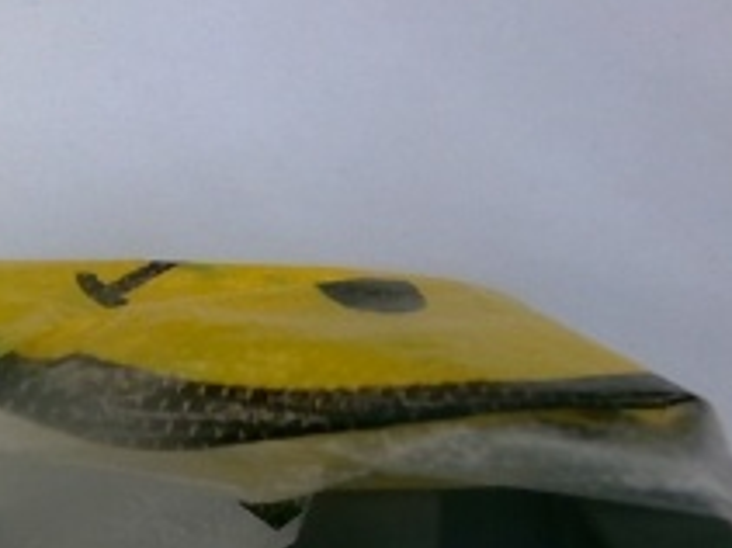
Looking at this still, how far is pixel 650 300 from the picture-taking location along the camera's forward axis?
0.376ft

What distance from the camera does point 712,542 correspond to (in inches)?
2.32

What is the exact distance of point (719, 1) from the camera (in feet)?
0.421

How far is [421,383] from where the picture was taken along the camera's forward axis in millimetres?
82

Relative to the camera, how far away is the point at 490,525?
75 mm

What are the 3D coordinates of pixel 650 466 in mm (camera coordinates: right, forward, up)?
(28, 72, -19)

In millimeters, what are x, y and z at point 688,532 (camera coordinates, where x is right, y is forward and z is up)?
(27, 60, -21)

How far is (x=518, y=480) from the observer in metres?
0.074

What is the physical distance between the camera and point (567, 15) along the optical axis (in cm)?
12.9

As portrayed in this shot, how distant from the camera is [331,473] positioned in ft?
0.254

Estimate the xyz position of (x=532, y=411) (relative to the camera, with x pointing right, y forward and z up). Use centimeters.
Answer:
(1.8, 8.0, -1.5)

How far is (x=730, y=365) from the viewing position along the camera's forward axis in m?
0.111
